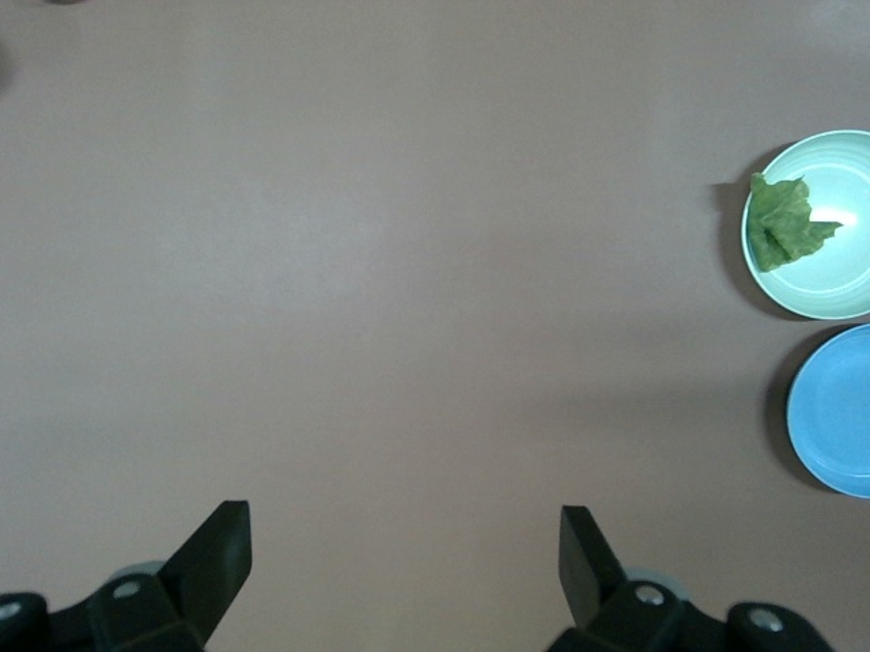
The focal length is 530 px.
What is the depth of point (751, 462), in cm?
61.1
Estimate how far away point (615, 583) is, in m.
0.11
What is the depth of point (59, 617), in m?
0.10
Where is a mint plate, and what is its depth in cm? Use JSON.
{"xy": [843, 279], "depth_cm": 57.9}
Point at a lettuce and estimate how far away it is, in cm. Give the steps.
Location: (787, 224)
Edge pixels: (750, 188), (807, 254)
Span in the image = √((807 - 750)² + (254 - 188)²) = 87 px
True span ≈ 9.2 cm
Distance from the camera = focal length × true span / span in the image = 530 × 9.2 / 87 = 56.0 cm
